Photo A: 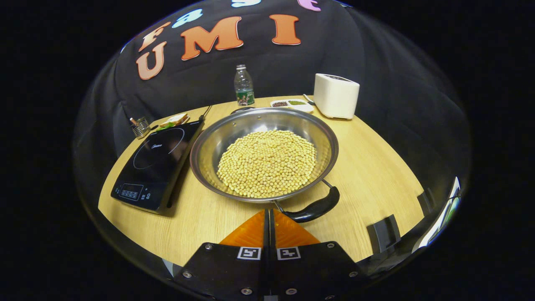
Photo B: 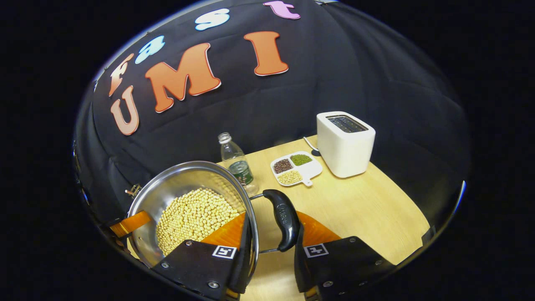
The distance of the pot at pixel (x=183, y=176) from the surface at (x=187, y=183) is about 2 cm.
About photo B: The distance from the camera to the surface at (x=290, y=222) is 10 cm.
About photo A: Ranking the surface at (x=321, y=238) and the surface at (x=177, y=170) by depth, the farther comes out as the surface at (x=177, y=170).
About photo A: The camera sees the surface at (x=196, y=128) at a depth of 28 cm.
